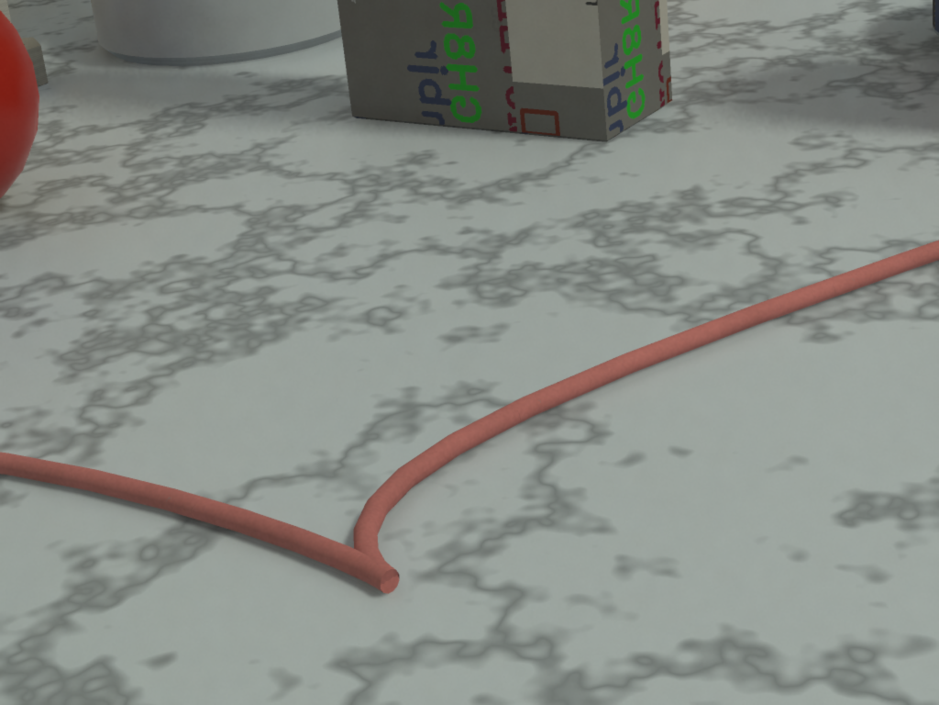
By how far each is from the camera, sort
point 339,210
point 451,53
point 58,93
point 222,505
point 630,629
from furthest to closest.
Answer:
point 58,93
point 451,53
point 339,210
point 222,505
point 630,629

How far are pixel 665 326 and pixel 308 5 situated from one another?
0.289 m

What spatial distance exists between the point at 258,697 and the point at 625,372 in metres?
0.119

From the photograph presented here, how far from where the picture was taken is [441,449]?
13.17 inches

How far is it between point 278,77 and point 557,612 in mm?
357

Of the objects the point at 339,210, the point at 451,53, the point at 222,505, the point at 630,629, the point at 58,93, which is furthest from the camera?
the point at 58,93

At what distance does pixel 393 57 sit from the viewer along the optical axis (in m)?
0.536

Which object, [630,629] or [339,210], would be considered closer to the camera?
[630,629]

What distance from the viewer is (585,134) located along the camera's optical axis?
1.671 ft

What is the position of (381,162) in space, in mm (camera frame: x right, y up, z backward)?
(-25, 53, -511)

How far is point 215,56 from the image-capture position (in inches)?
24.74

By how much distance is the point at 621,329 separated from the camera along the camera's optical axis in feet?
1.269

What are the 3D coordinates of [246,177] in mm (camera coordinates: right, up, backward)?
(-63, 49, -510)

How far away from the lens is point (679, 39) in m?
0.601

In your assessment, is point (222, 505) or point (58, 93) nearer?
point (222, 505)

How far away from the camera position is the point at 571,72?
50.4 cm

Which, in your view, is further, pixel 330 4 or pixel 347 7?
pixel 330 4

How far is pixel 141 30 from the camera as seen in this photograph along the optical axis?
2.074 feet

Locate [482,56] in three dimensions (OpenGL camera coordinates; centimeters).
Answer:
(0.4, 8.4, -51.8)

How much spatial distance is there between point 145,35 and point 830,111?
0.818 ft

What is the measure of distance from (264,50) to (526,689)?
401mm

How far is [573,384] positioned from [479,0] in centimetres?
18.9

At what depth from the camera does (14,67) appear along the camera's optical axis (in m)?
0.474
